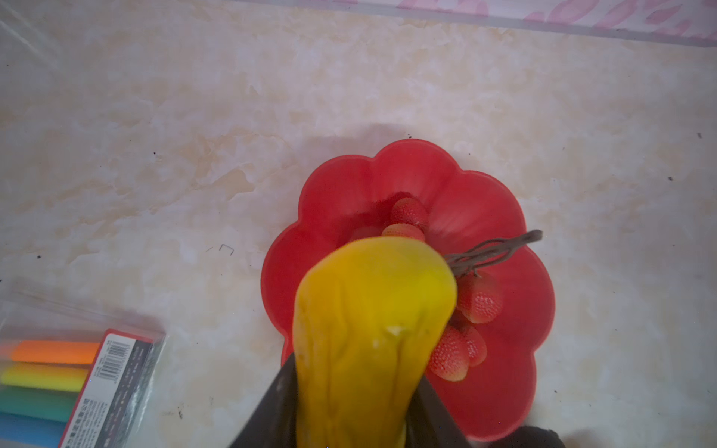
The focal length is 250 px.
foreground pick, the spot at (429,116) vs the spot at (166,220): spot at (166,220)
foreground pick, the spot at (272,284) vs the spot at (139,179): spot at (272,284)
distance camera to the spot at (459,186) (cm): 24.9
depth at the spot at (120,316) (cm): 22.8
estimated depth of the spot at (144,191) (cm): 25.2
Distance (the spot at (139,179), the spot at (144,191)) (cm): 1.4
